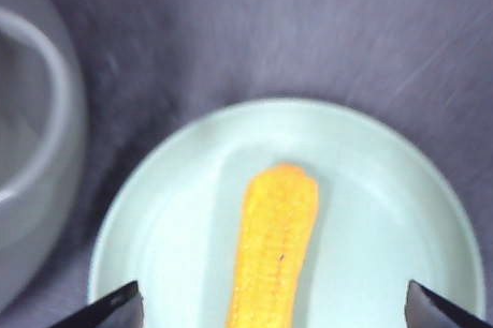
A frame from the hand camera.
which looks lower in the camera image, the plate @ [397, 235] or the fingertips The fingertips
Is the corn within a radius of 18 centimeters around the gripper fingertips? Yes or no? Yes
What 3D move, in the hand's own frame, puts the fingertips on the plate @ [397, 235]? 7.0 centimeters to the right, 4.6 centimeters down, 13.5 centimeters forward
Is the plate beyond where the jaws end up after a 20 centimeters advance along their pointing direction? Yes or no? No
